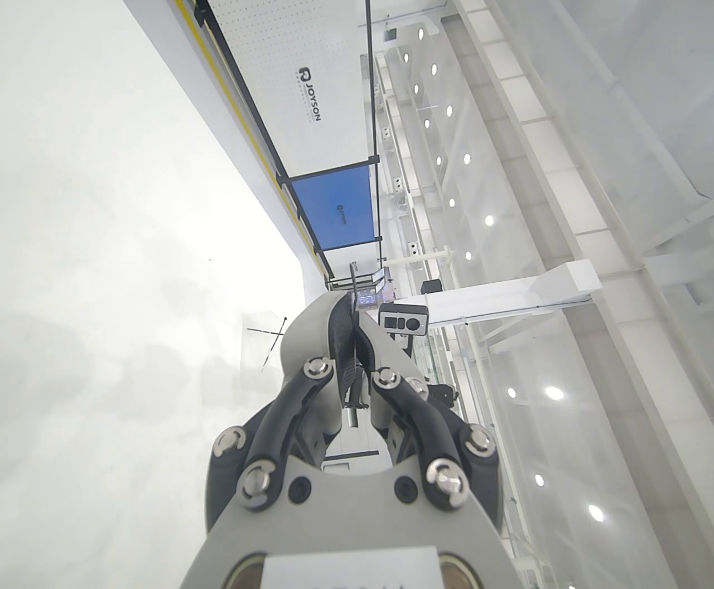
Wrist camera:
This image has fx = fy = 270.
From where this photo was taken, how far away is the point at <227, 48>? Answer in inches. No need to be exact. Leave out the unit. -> 59
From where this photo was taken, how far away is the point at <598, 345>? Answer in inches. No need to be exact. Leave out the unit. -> 116
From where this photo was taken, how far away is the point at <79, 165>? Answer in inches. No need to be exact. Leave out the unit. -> 7
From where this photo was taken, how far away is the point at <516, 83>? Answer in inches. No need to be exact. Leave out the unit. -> 140
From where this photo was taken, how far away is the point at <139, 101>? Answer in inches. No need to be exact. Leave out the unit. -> 10
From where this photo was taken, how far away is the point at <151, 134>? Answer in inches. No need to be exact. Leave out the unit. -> 10
